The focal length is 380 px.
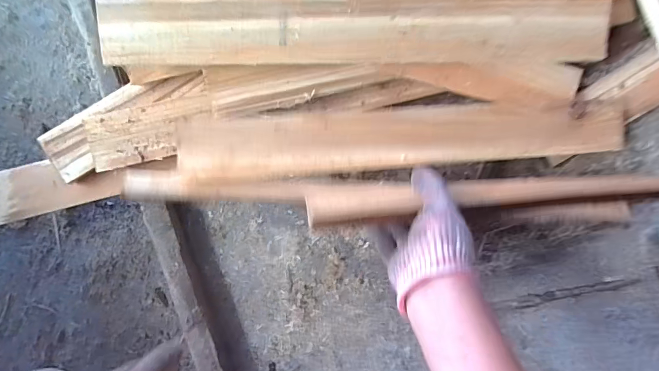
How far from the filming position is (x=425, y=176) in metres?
0.406

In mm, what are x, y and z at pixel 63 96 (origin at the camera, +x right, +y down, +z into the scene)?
(-357, -119, 489)

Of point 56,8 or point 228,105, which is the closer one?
point 228,105

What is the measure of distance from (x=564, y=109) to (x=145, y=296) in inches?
23.06

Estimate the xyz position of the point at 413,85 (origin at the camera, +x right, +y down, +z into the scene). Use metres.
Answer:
(0.099, -0.120, 0.468)

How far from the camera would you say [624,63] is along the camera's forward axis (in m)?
0.486

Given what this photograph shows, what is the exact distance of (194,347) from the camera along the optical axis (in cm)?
50.5

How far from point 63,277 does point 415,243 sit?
0.491m

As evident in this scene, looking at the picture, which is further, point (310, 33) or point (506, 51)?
point (506, 51)

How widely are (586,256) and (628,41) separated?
10.61 inches

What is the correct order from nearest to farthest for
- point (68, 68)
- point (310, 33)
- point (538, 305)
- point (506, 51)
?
point (310, 33) → point (506, 51) → point (68, 68) → point (538, 305)

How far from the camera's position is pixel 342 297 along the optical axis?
0.535 meters

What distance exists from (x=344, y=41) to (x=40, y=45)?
40.2 centimetres

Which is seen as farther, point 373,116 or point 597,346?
point 597,346

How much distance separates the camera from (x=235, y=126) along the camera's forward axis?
389 millimetres

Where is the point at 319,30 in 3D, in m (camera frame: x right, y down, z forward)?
(-0.012, -0.160, 0.395)

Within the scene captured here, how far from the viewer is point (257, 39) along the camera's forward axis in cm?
38.9

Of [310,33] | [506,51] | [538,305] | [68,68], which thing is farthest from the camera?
[538,305]

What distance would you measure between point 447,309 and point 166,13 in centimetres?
37.5

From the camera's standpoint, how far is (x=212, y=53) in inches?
15.13

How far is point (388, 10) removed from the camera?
0.402 m

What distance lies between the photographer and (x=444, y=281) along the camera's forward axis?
0.326m

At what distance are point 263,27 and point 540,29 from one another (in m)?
0.295
